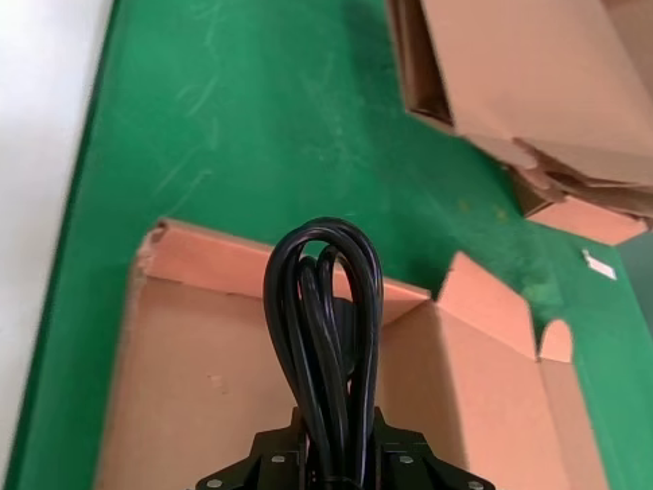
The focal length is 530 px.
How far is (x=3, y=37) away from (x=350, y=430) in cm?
33.8

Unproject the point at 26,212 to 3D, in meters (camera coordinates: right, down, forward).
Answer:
(-0.165, -0.018, 0.285)

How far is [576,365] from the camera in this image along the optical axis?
0.48 meters

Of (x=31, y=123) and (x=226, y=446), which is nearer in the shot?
(x=226, y=446)

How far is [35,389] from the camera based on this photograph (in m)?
0.24

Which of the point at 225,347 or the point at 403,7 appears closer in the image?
the point at 225,347

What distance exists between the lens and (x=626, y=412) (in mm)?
493

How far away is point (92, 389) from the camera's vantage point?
25.2 cm

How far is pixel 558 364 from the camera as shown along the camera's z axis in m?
0.46

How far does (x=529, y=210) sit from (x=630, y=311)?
0.17 metres

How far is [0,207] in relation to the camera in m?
0.28

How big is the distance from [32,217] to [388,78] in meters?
0.36

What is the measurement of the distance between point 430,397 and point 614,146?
242mm

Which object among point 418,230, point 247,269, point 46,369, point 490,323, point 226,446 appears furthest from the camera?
point 418,230

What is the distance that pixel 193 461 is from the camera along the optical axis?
26.0 centimetres

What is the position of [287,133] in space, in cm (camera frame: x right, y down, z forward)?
(-3.0, -8.6, 41.0)

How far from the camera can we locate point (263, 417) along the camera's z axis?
0.29m

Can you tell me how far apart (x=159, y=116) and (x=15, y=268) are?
136 mm

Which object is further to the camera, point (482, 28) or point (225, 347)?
point (482, 28)

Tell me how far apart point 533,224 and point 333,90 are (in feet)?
0.85

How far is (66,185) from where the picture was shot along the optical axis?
12.06 inches

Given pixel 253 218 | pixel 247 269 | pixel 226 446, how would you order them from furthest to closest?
pixel 253 218
pixel 247 269
pixel 226 446

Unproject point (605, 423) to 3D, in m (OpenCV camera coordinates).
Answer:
(0.246, 0.158, 0.467)
